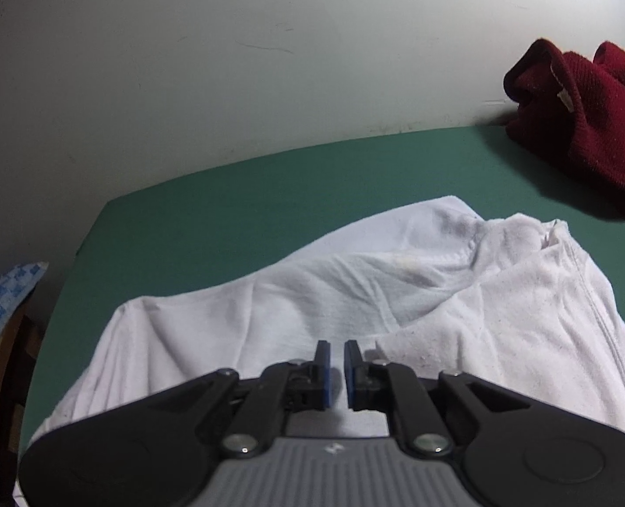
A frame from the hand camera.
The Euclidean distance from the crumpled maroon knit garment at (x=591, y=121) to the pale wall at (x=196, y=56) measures 40 cm.
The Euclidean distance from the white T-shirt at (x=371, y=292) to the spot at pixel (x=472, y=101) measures 33 cm.
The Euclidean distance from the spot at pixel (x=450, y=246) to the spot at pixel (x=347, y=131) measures 23 cm.
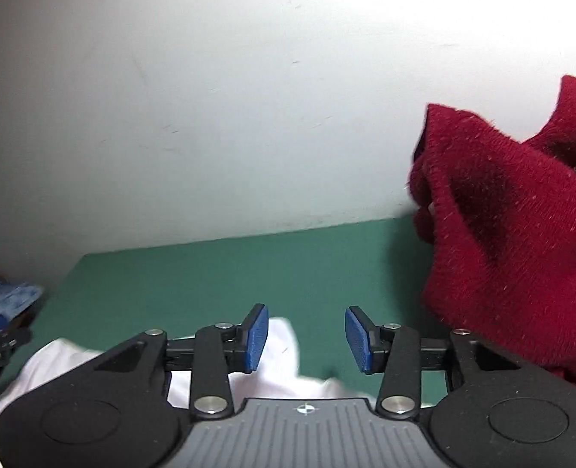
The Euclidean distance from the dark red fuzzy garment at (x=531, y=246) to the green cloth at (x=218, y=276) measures 27 cm.
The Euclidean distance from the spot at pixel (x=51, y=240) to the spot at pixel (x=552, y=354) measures 68 cm.
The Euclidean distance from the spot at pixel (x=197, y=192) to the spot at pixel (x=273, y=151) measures 11 cm.
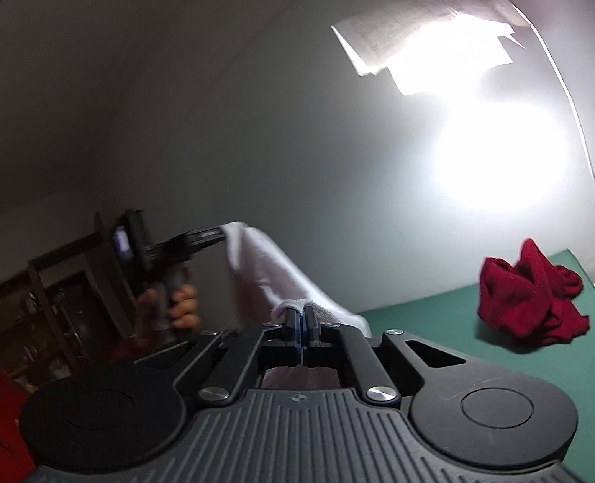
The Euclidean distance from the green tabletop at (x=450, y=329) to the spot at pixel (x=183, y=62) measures 141 cm.
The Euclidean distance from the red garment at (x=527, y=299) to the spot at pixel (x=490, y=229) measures 30 cm.
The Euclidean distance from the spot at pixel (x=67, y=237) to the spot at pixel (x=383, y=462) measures 264 cm.
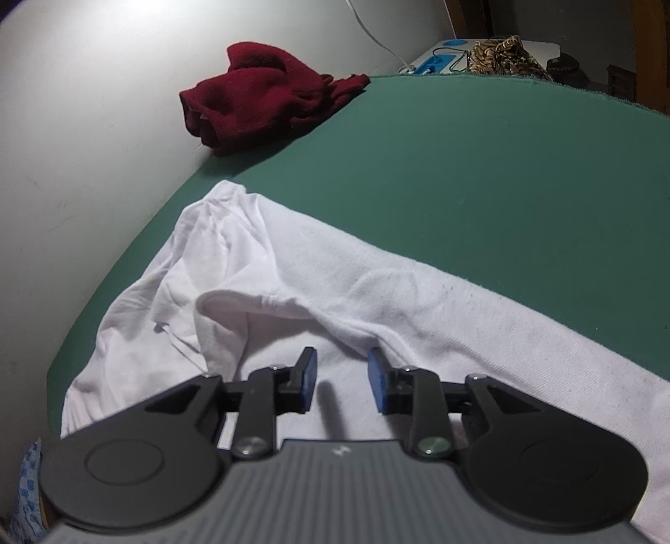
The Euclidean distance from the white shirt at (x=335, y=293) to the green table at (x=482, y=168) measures 17 cm.
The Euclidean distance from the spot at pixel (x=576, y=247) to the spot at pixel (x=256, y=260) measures 24 cm.
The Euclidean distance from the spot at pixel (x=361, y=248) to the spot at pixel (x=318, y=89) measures 30 cm.
